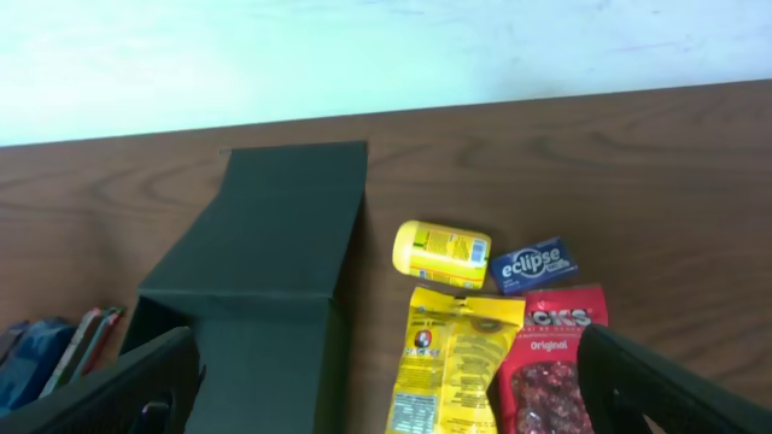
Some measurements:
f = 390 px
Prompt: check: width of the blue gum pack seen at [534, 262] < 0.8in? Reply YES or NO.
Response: NO

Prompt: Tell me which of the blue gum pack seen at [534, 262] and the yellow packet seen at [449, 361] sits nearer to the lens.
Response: That would be the yellow packet.

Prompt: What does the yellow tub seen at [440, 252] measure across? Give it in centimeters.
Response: Approximately 5.5cm.

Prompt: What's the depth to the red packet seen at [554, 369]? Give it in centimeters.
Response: 33.6cm from the camera.

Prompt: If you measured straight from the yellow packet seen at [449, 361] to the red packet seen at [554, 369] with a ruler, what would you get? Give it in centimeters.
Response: I'd say 9.1cm.

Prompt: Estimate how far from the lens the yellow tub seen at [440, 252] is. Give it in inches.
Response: That's 14.8in.

